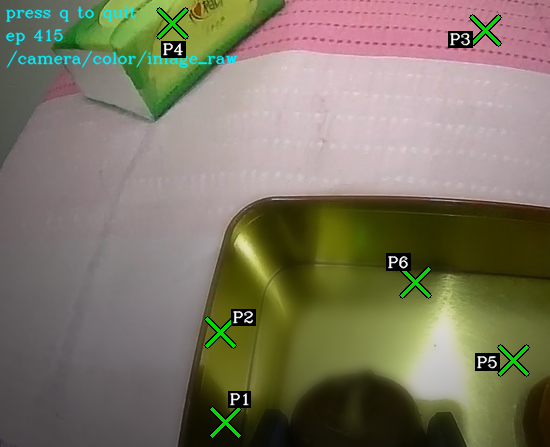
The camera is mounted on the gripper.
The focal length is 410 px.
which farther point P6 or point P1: point P6
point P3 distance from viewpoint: 0.225 metres
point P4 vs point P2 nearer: point P2
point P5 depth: 0.123 metres
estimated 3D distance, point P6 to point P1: 0.087 metres
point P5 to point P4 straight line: 0.242 metres
